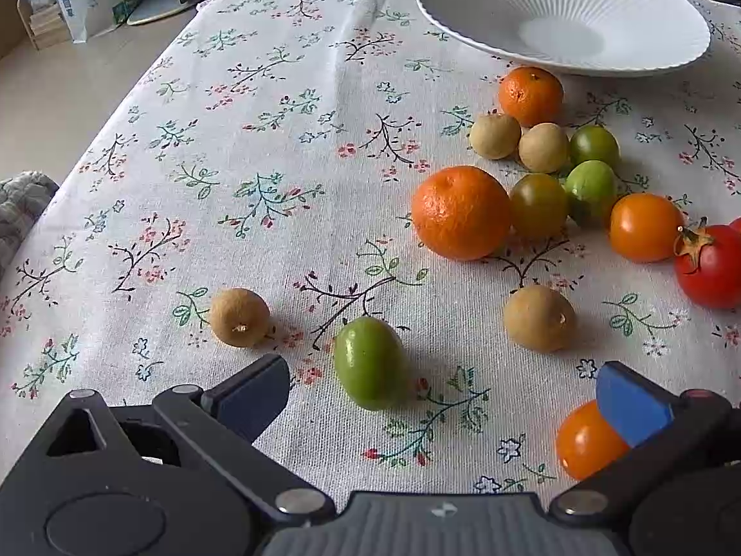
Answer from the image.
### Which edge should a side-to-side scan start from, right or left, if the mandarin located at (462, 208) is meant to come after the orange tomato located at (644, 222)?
right

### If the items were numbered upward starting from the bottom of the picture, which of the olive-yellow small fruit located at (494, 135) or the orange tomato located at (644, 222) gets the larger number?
the olive-yellow small fruit

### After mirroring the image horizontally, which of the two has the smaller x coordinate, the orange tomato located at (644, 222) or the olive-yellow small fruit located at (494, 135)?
the orange tomato

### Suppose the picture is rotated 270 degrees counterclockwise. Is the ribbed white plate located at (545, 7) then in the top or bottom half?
bottom

